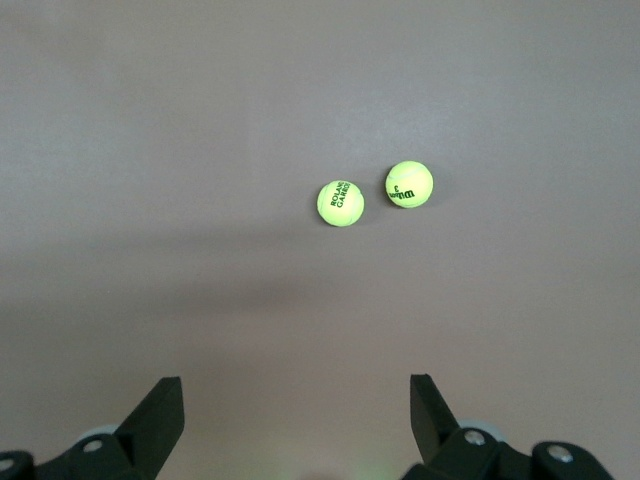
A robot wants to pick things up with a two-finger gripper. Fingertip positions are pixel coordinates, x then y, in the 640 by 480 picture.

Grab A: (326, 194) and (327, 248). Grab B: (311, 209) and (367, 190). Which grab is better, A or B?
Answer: B

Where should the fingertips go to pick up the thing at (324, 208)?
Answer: [[313, 214], [367, 192]]

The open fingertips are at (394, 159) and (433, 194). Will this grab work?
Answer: Yes

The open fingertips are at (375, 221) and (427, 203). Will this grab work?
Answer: No

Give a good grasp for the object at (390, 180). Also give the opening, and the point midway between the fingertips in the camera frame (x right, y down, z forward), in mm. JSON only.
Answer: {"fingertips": [[402, 213], [412, 154]], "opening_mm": 87, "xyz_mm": [126, -84, 570]}

